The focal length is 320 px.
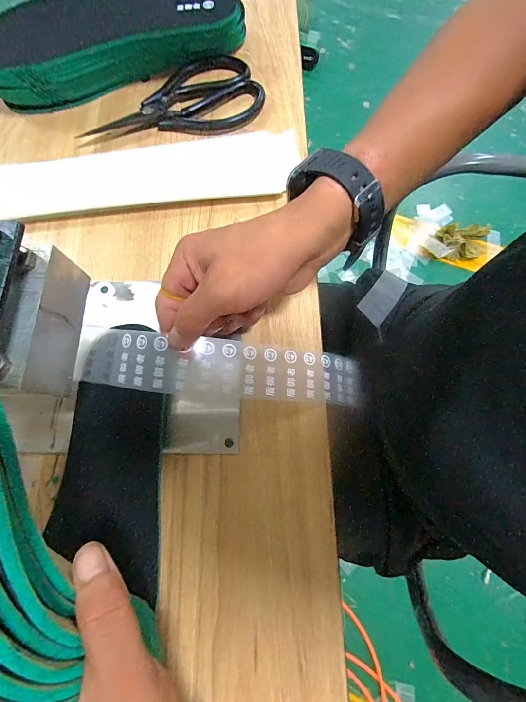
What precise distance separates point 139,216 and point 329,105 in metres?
1.441

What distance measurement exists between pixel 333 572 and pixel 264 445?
0.094 metres

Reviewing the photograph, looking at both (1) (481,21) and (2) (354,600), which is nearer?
(1) (481,21)

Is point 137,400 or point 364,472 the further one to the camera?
point 364,472

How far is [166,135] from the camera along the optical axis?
0.318 m

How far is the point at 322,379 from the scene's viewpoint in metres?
0.252

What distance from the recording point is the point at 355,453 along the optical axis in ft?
1.356

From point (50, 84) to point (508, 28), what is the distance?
0.394 m

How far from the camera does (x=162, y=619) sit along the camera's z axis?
215 mm

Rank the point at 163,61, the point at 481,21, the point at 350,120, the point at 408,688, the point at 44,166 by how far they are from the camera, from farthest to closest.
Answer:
the point at 350,120, the point at 408,688, the point at 163,61, the point at 44,166, the point at 481,21

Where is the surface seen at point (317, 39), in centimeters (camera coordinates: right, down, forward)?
(24.8, -142.6, 139.4)

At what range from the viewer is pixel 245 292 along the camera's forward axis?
0.596 ft

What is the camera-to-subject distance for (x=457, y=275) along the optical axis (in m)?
1.096

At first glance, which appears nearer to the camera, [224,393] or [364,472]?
[224,393]

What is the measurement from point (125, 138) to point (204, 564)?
391 mm

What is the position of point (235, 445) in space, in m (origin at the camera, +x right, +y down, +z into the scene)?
(-0.021, 0.070, 0.241)

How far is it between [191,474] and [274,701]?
143 mm

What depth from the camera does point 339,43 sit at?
144.0cm

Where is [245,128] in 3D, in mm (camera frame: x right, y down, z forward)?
(-18, -233, 320)

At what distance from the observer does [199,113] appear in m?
0.320

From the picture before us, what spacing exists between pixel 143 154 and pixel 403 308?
36.0cm

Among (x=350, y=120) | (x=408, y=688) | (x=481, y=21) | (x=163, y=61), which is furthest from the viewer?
(x=350, y=120)

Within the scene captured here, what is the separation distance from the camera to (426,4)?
4.859ft
